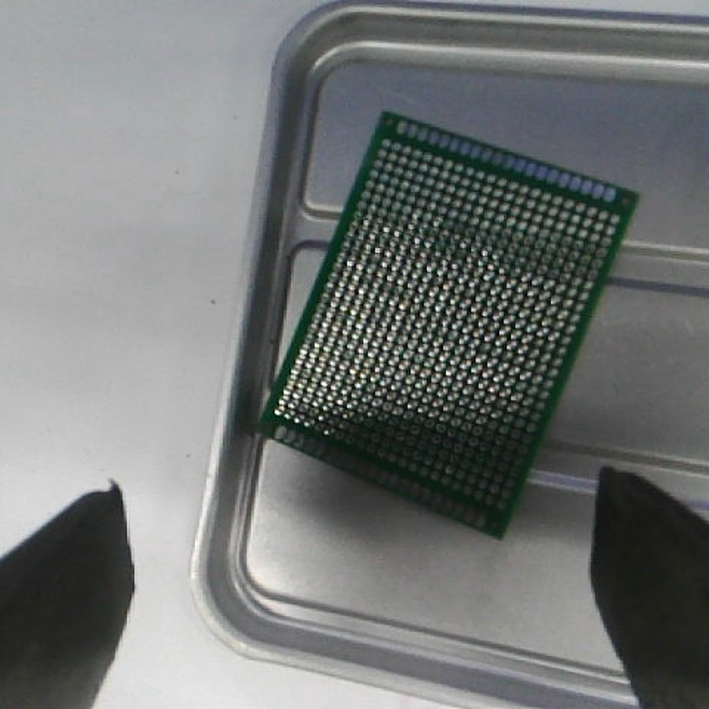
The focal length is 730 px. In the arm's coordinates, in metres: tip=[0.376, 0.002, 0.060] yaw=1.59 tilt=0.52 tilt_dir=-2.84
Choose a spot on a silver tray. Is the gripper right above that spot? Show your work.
Silver tray: at (319, 572)
Going straight down, the gripper lands at: (398, 508)
Error right in the picture ≈ -0.018 m
Error up in the picture ≈ -0.014 m
Picture right, in the arm's axes = (cos(yaw), sin(yaw)) = (cos(1.59), sin(1.59)) = (-0.019, 1.000)
Picture up, in the arm's axes = (-sin(yaw), cos(yaw)) = (-1.000, -0.019)
Move = error right * picture right + error up * picture up = -0.018 * (-0.019, 1.000) + (-0.014) * (-1.000, -0.019) = (0.014, -0.018) m
Target = tip + move = (0.376, 0.002) + (0.014, -0.018) = (0.390, -0.016) m
Distance to move = sqrt(0.014^2 + (-0.018)^2) = 0.023 m
Lined up (within 0.02 m)? 0.023 >= 0.02, so no
